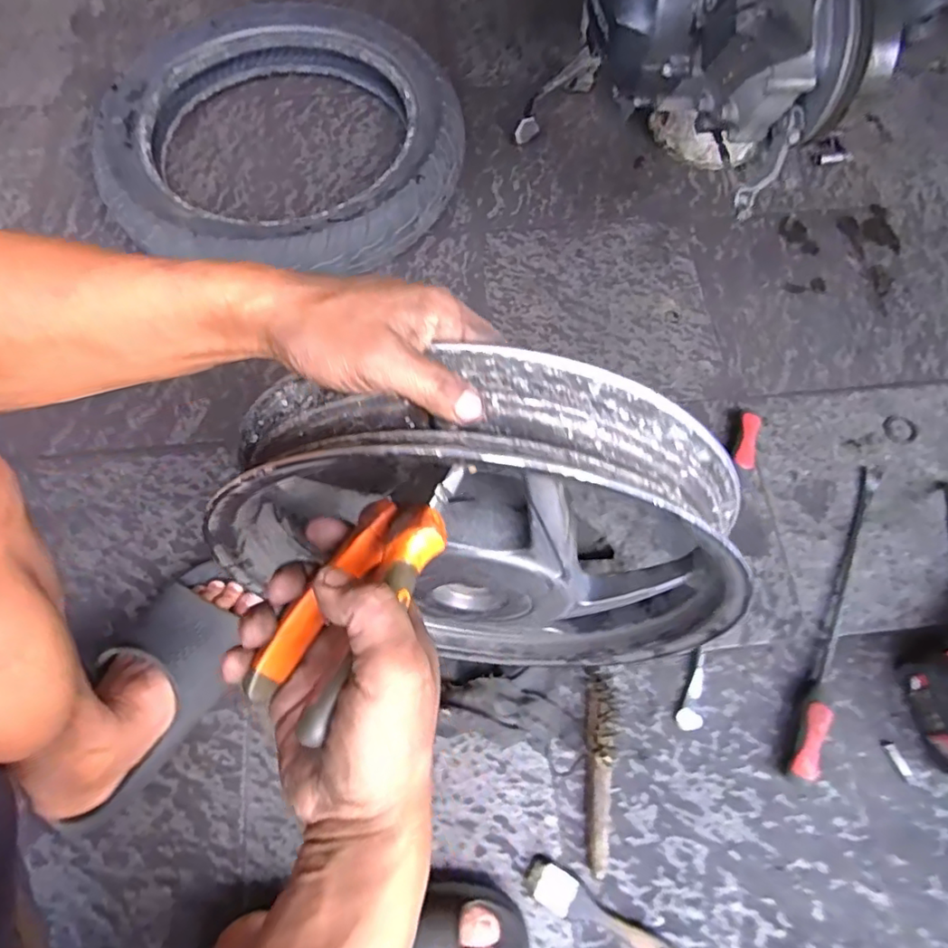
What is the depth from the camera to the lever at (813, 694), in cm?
61.6
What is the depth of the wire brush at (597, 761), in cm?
55.8
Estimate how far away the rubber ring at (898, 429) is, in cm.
71.6
